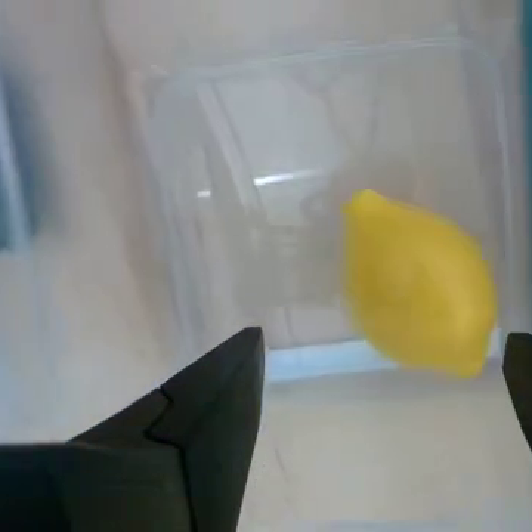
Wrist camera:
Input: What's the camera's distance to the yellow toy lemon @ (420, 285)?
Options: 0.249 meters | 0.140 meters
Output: 0.140 meters
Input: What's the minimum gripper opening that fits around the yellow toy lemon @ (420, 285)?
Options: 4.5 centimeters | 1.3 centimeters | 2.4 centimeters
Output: 4.5 centimeters
